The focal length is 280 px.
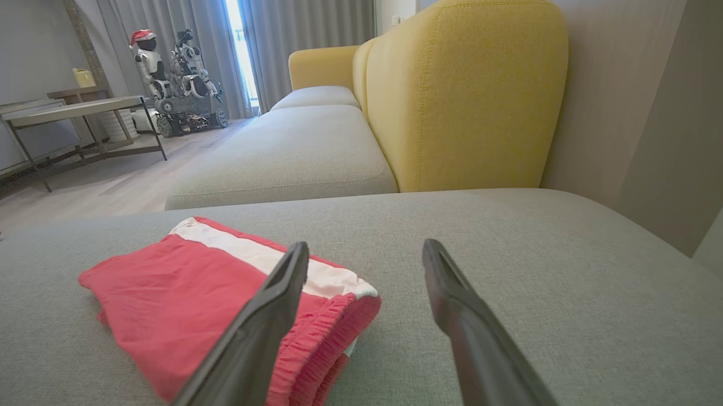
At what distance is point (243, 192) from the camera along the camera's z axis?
649 mm

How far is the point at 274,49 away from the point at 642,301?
392.4 cm

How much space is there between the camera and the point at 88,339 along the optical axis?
0.23 m

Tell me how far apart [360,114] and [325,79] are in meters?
1.64

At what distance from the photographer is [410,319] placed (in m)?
0.23

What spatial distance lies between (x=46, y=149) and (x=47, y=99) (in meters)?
0.56

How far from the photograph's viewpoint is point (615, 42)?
1.500ft

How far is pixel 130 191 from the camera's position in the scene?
5.363ft

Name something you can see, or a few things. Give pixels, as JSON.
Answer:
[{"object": "metal-legged table", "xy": [79, 118]}]

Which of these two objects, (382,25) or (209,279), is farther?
(382,25)

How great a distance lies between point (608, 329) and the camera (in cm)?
21.5

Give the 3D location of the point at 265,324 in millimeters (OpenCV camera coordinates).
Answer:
(-25, 32, 72)

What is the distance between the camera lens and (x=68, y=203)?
1.53 m

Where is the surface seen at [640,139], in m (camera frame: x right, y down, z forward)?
(0.434, -0.100, 0.432)

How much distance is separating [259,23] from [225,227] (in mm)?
3761

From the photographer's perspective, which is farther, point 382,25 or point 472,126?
point 382,25

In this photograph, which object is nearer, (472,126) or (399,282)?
(399,282)

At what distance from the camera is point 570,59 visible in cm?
54.5
